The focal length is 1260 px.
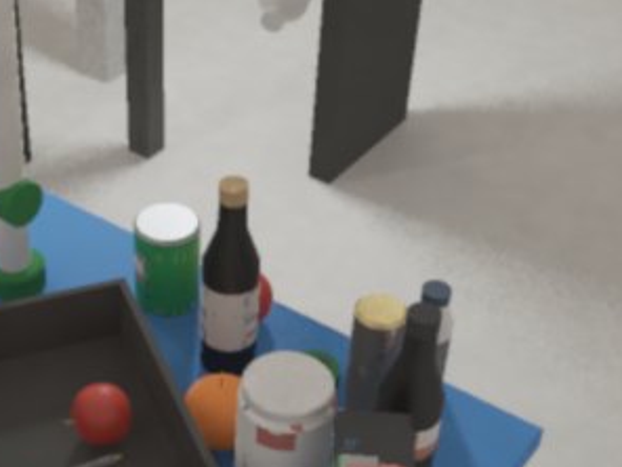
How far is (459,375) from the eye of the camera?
225.2 cm

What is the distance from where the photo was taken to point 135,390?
51.37 inches

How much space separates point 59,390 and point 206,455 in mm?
230

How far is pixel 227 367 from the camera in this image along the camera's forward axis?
1.323 m

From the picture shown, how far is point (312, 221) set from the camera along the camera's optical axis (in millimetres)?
2588

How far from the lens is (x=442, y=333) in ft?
4.186

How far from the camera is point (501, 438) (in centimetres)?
129.3

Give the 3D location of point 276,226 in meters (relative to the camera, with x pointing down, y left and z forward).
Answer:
(-0.015, 0.071, 2.568)

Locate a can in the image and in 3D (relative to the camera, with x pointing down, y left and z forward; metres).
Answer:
(372, 348), at (0.112, -0.060, 1.233)

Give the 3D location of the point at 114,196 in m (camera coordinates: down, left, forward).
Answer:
(-0.077, 0.411, 2.613)

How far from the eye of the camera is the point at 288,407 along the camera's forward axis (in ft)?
3.578

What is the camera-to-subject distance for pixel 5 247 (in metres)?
1.373
